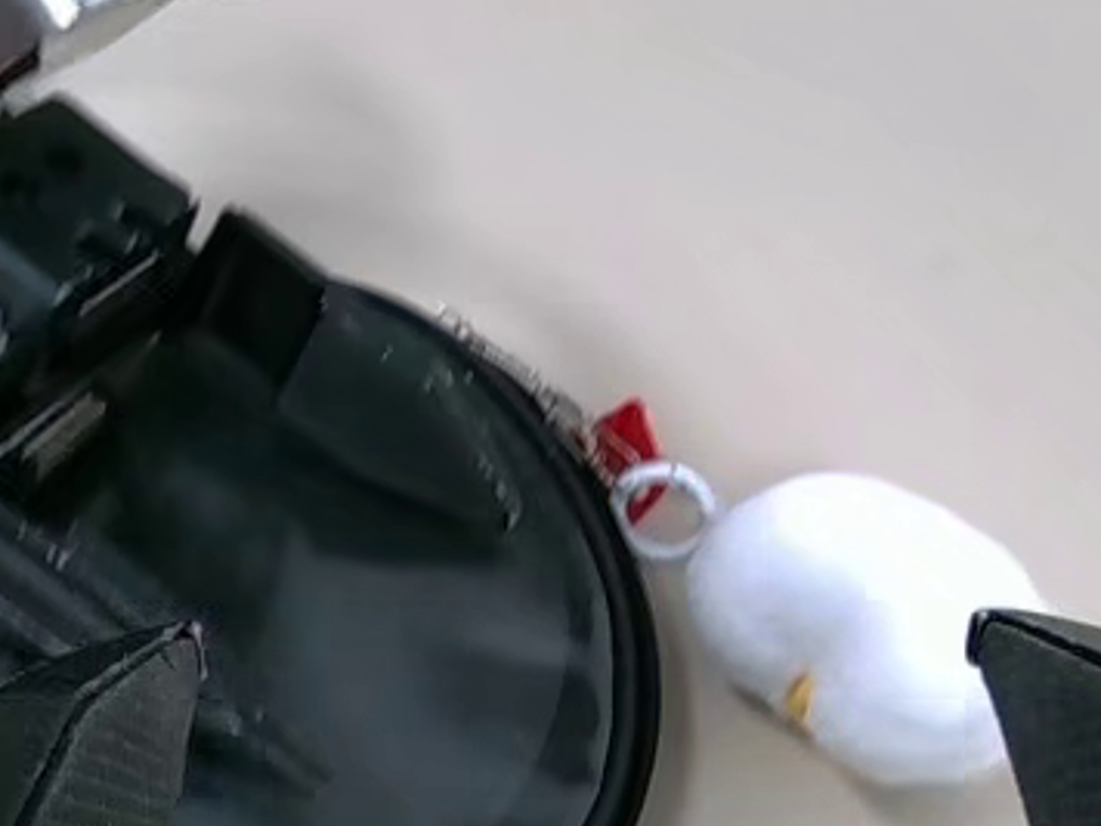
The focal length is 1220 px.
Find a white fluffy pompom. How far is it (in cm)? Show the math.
Position in the image: (836, 589)
Edges: (801, 728), (945, 512)
Size in the image = √((945 - 801)² + (728 - 512)²) = 260 px
Actual size ≈ 5.0 cm
Distance = focal length · actual size / size in the image = 1220 · 5.0 / 260 = 23.5 cm
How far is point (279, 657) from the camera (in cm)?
21.1
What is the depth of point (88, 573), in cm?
18.2
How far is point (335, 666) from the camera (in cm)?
21.3
